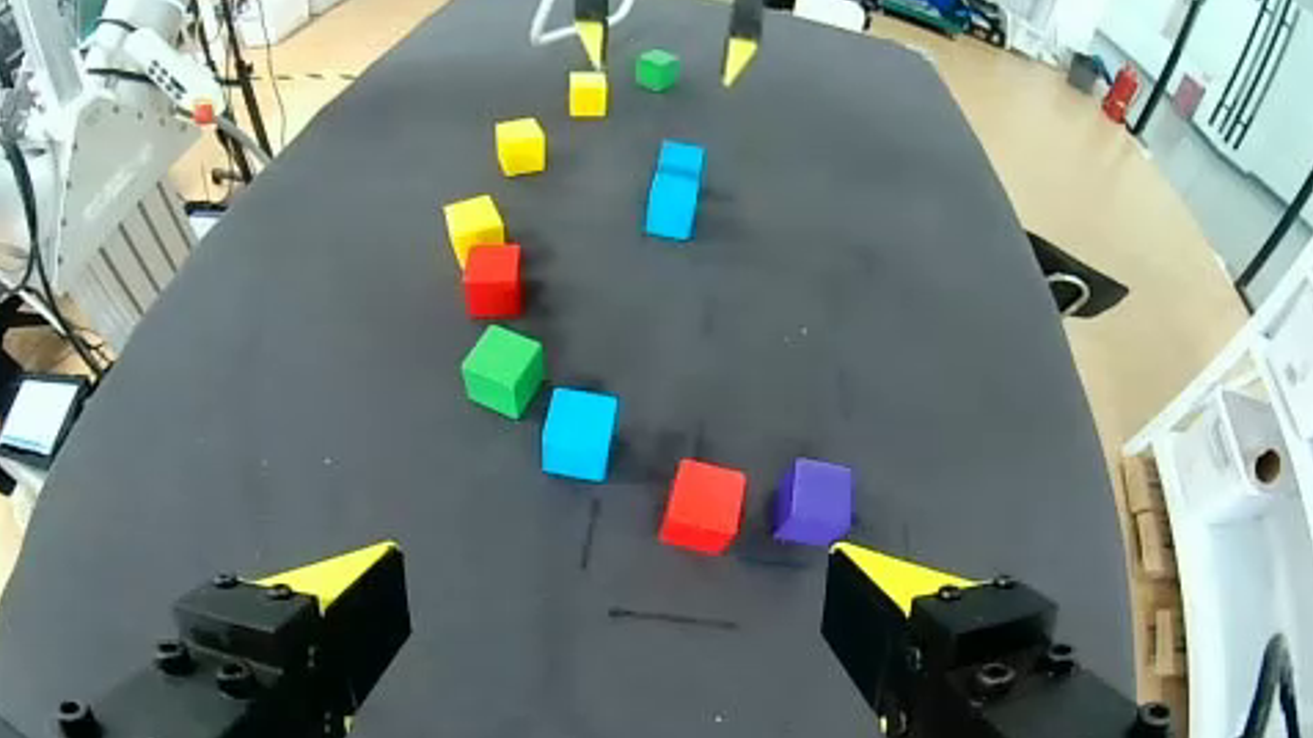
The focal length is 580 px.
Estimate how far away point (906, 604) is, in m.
0.078
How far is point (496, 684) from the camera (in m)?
0.208
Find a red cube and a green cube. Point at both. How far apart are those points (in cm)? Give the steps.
Red cube: pixel (708, 494), depth ≈ 24.1 cm
Green cube: pixel (505, 362), depth ≈ 27.5 cm
Difference in the image plane ≈ 10.9 cm
Depth difference = 27.5 - 24.1 = 3.4 cm
Distance = √(difference in the image plane² + depth difference²) = √(10.9² + 3.4²) = 11.4 cm
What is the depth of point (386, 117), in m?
0.463
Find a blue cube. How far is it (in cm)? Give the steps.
Location: (579, 422)
Opposite edges: (570, 478), (585, 391)
Apparent span = √((585 - 570)² + (478 - 391)²) = 88 px
True span ≈ 4.1 cm
Depth = focal length × true span / apparent span = 580 × 4.1 / 88 = 27.0 cm
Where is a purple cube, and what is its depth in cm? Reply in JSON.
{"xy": [813, 513], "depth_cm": 24.0}
